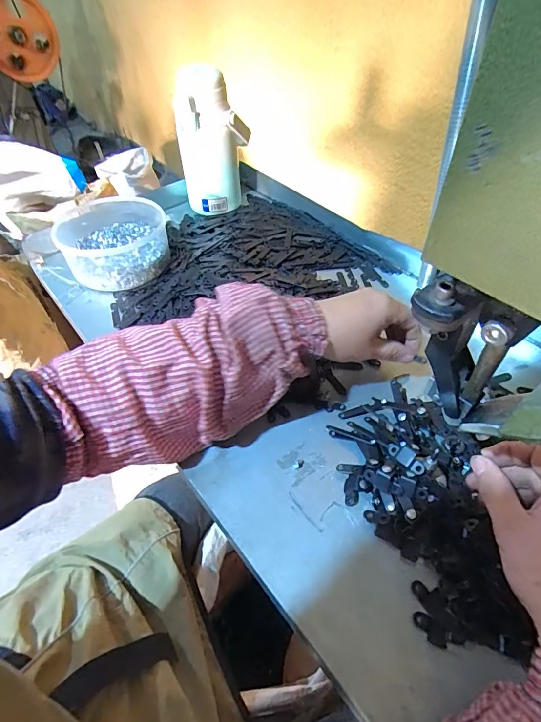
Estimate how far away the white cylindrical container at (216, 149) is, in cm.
61.2
